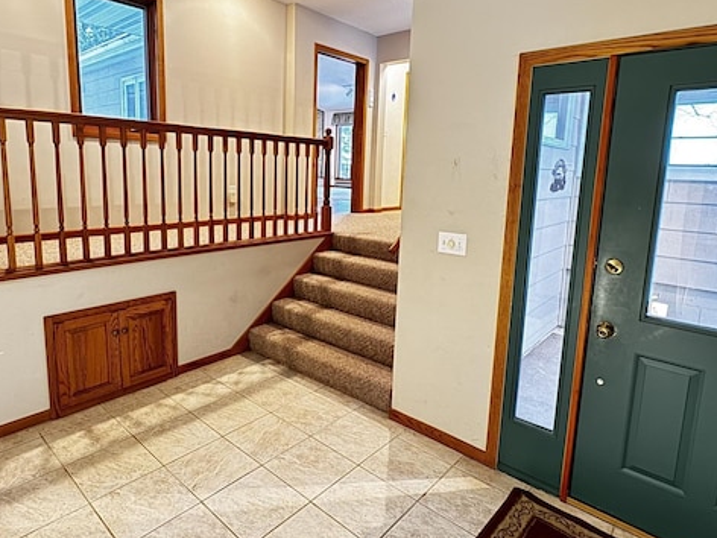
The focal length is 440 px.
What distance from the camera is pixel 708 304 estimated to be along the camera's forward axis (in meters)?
1.80

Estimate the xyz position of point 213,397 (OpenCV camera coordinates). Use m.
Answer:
(-0.99, 0.85, 2.98)

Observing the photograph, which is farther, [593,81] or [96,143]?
[96,143]

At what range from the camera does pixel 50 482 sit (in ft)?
6.89

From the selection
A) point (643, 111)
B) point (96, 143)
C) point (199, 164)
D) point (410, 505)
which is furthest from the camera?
point (199, 164)

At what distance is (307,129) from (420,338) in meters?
3.39

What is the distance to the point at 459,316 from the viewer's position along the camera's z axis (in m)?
2.42

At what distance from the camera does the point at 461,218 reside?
2.32 metres

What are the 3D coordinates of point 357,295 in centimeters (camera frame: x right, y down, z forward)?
(-2, 20, 358)

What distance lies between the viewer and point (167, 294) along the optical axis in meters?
3.06

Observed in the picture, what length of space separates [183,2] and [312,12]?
62.9 inches

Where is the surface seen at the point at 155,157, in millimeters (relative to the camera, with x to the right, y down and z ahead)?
(-1874, -1032, 3854)

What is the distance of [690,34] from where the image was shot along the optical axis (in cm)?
162

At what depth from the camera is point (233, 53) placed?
424cm

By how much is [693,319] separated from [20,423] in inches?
133

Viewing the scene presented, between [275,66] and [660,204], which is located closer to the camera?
[660,204]

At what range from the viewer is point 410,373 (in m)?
2.68

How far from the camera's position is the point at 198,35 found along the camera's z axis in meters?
3.92

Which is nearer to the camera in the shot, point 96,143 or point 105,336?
point 105,336

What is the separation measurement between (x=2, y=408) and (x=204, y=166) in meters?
2.64

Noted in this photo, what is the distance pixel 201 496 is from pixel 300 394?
3.49ft

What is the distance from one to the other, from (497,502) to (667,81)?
6.36 feet

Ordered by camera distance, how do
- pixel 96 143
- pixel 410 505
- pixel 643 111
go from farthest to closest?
pixel 96 143, pixel 410 505, pixel 643 111
